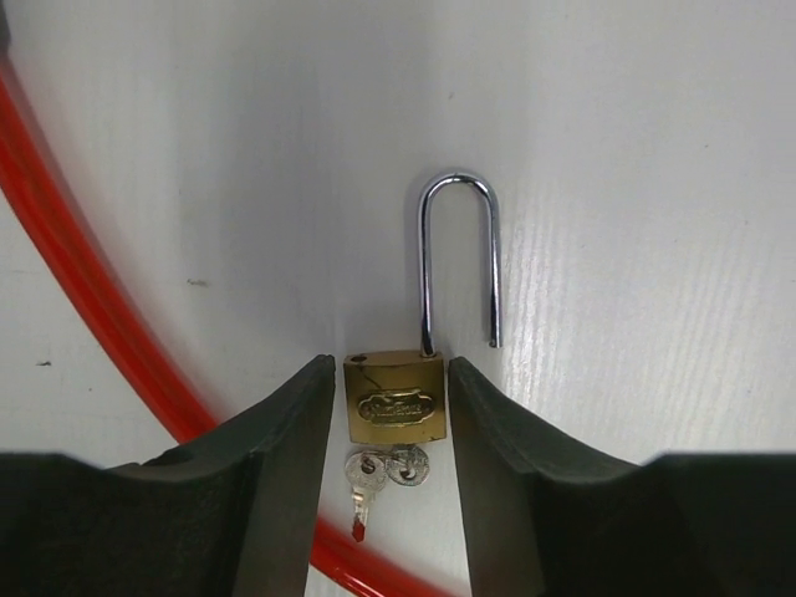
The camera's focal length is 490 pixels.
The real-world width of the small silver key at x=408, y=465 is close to 0.5 inches.
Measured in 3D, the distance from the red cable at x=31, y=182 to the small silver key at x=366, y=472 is 5.3 inches.
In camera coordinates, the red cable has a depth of 5.5 inches.
